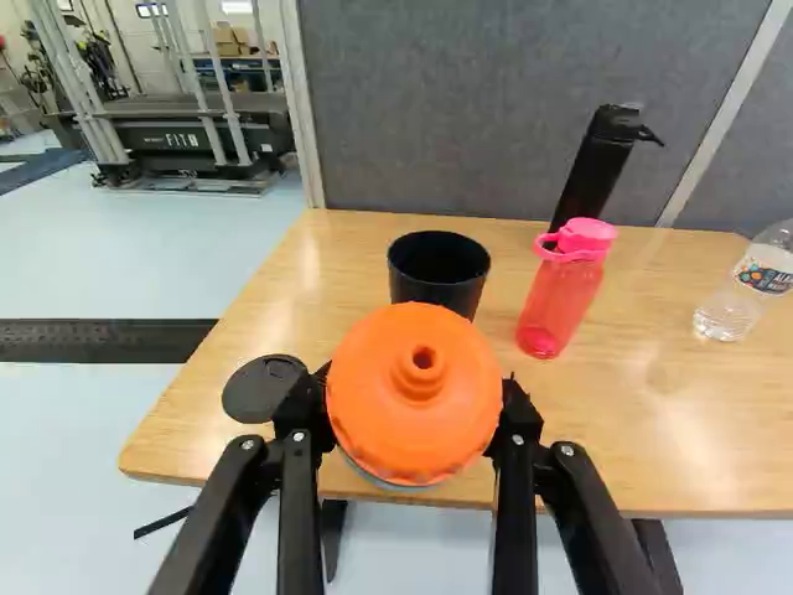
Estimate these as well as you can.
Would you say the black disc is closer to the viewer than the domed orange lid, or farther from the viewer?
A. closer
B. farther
B.
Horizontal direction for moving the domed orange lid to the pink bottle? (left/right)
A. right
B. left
A.
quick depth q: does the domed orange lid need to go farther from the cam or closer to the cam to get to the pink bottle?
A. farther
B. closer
A.
